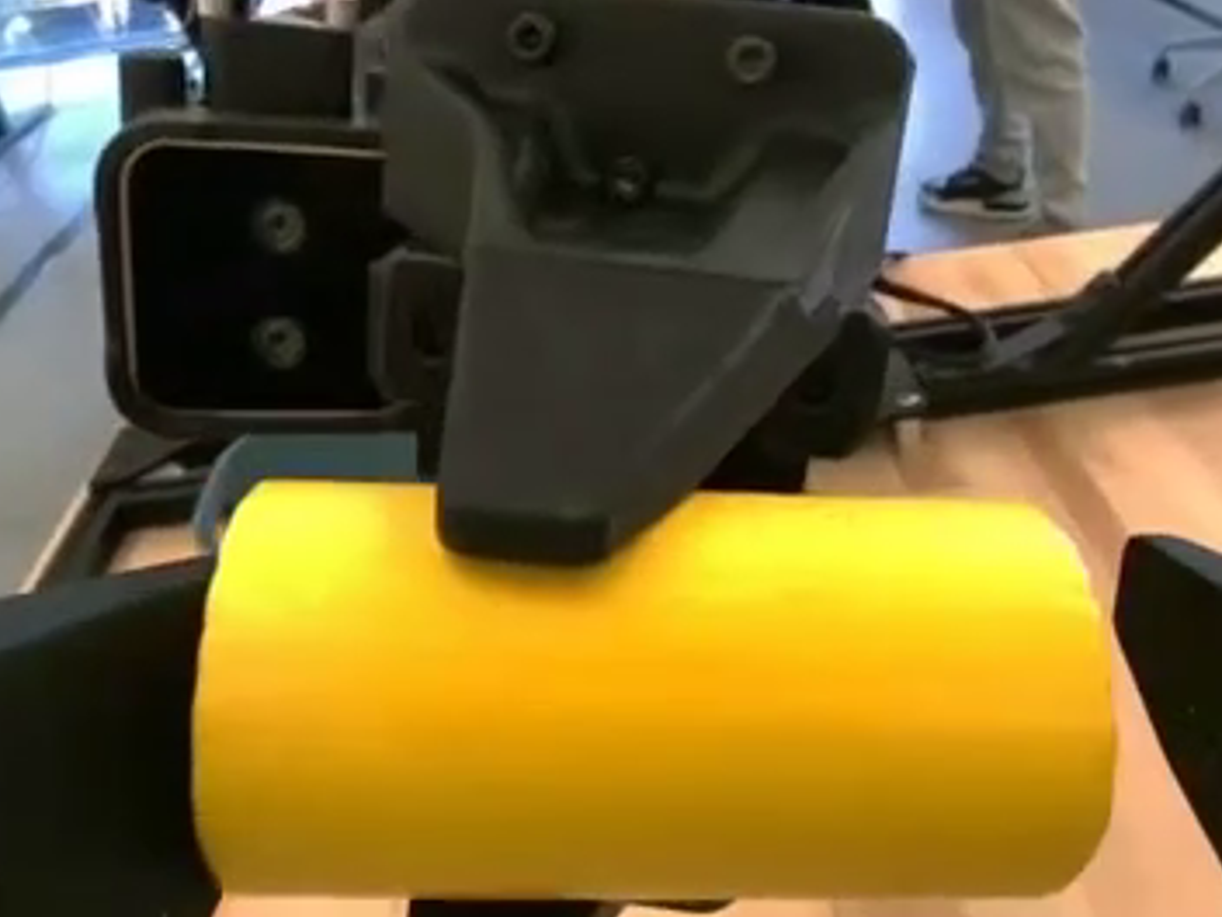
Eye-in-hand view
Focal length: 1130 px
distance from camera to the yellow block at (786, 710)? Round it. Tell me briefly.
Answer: The yellow block at (786, 710) sits 0.07 m from the camera.
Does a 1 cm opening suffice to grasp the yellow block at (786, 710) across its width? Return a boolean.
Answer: False
